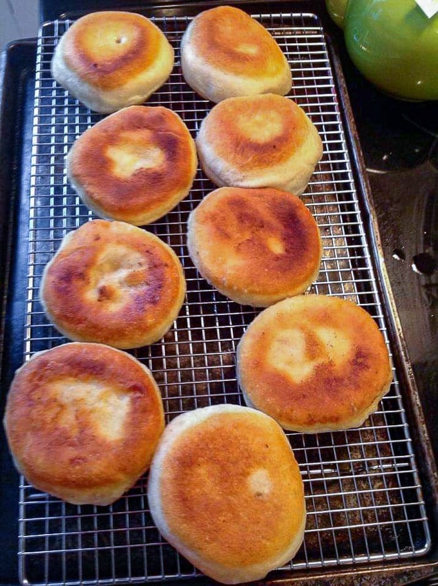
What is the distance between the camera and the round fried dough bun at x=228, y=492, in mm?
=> 526 mm
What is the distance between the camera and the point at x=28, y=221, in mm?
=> 662 mm
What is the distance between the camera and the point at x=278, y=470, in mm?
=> 539 mm
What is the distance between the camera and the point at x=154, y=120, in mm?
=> 658 mm
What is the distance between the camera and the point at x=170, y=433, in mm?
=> 554 mm
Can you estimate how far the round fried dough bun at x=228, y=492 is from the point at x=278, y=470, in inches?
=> 1.5 in
